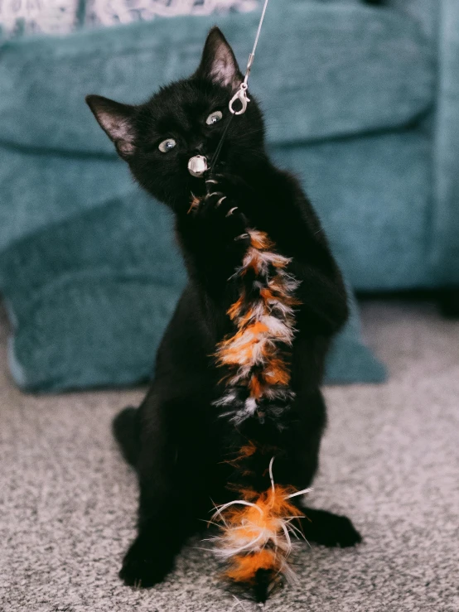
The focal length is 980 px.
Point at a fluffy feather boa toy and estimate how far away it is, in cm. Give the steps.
Location: (259, 421)
Opposite edges: (256, 596), (263, 232)
Apparent span = √((263 - 256)² + (596 - 232)²) = 364 px
Actual span ≈ 21.0 cm
Depth = focal length · actual span / apparent span = 980 · 21.0 / 364 = 56.5 cm
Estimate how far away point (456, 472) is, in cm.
70.9
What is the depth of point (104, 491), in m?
0.697
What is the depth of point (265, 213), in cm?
56.0
